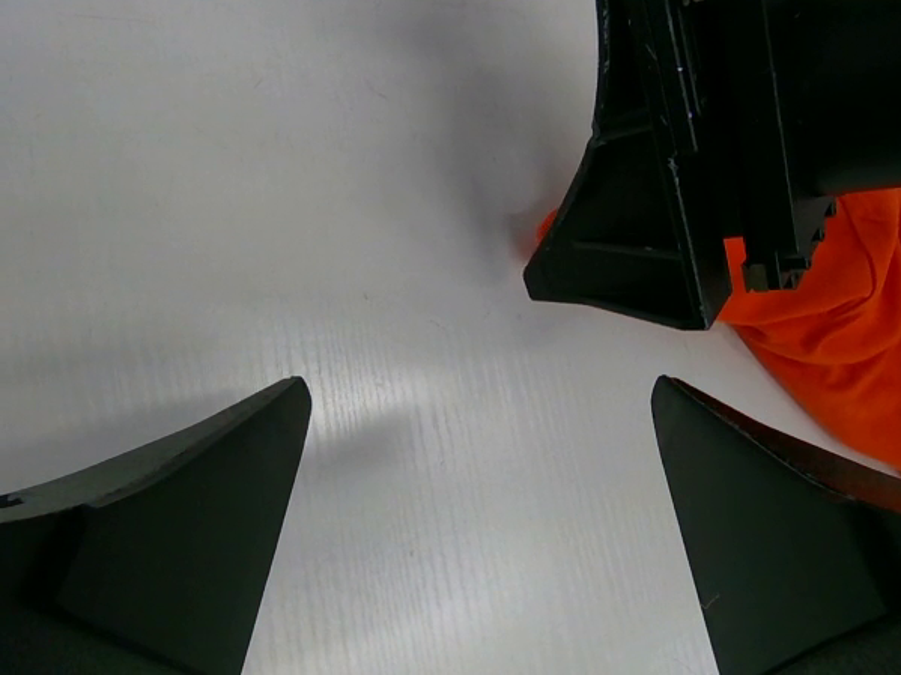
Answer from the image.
| fingertip distance (the orange cloth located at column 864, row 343) | 25.8 centimetres |
